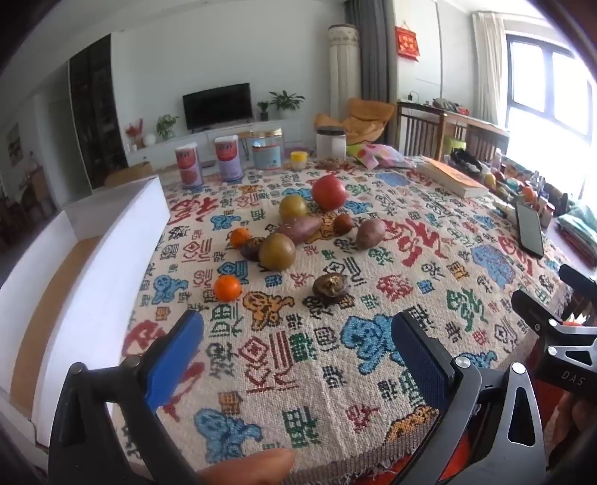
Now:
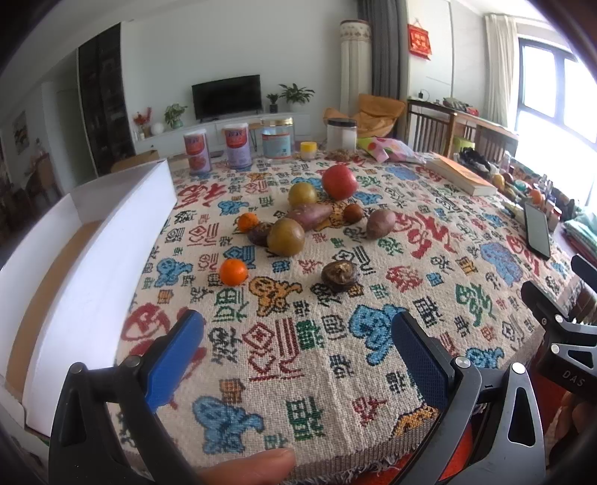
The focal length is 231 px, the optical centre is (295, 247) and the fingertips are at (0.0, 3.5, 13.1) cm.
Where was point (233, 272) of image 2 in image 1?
[227, 287]
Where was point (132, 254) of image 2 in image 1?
[130, 269]
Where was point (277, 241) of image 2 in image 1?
[269, 256]
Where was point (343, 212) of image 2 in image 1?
[334, 223]
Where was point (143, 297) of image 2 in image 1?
[142, 314]
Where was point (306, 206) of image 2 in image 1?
[296, 219]
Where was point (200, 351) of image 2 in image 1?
[199, 366]
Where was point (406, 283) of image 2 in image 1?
[397, 292]
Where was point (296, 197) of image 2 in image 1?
[286, 210]
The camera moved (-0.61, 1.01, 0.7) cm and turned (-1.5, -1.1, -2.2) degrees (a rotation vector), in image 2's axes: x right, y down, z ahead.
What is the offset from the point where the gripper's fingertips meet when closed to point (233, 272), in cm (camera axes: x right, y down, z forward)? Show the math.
In image 1: (227, 287)
Lens distortion: small
Without the rotation = (227, 287) rotated by (1.5, 1.1, 2.2) degrees = (231, 278)
Disparity in y = 278 - 272 = 6 px, too small to triangulate
Depth ~ 25.5 cm
Right of the camera ~ -7.1 cm
Down from the camera ~ 2.8 cm
Offset = (right, down, depth) - fingertips = (-7.1, 2.8, 25.5) - (0.0, 3.5, 13.1) = (-7.1, -0.7, 12.4) cm
Between the fingers? no
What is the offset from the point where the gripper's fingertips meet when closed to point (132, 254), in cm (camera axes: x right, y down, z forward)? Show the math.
In image 1: (130, 269)
Lens distortion: too large to triangulate
Depth ~ 26.0 cm
Right of the camera ~ -22.4 cm
Down from the camera ~ 1.0 cm
Offset = (right, down, depth) - fingertips = (-22.4, 1.0, 26.0) - (0.0, 3.5, 13.1) = (-22.4, -2.5, 12.9) cm
Between the fingers? no
